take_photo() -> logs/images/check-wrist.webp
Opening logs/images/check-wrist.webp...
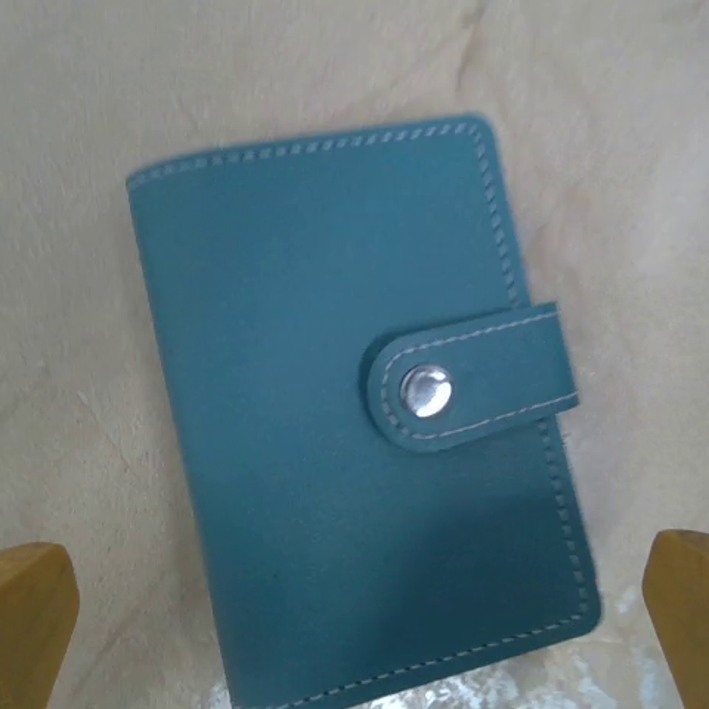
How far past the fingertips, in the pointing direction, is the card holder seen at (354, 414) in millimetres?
23mm
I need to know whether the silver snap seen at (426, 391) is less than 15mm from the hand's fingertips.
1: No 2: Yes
1
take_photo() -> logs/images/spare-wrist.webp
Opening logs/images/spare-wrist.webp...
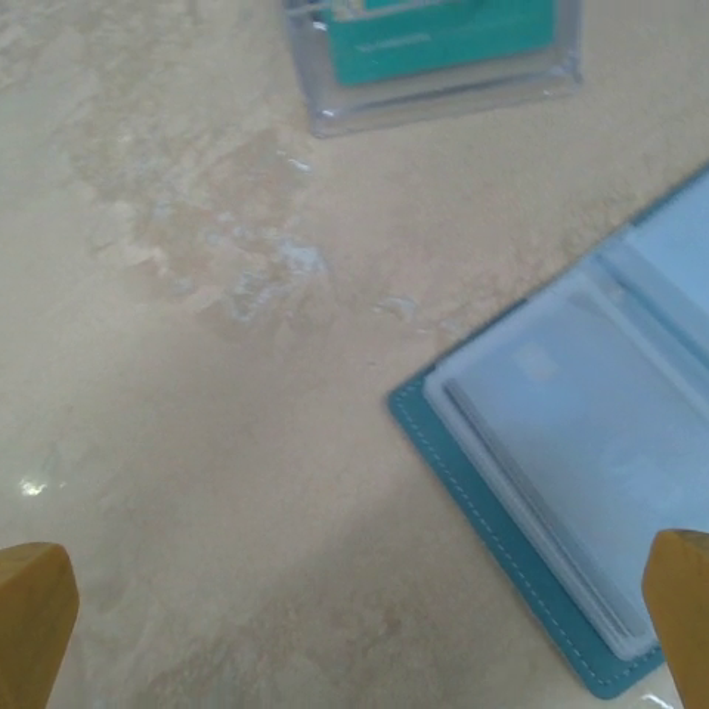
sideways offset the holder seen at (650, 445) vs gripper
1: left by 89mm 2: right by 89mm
2
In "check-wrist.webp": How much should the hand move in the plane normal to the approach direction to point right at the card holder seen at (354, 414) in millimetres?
Right by 0mm / up by 14mm
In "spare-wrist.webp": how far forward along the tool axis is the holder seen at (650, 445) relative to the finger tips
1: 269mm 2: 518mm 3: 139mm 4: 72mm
4
